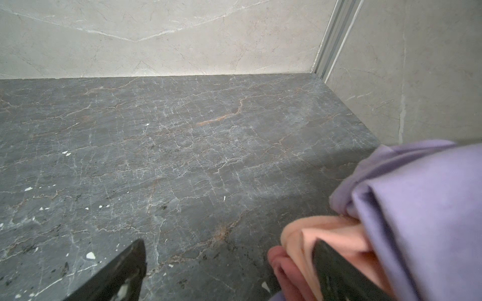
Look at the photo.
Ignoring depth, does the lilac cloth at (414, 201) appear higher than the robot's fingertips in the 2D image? Yes.
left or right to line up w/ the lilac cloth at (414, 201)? Confirmed: right.
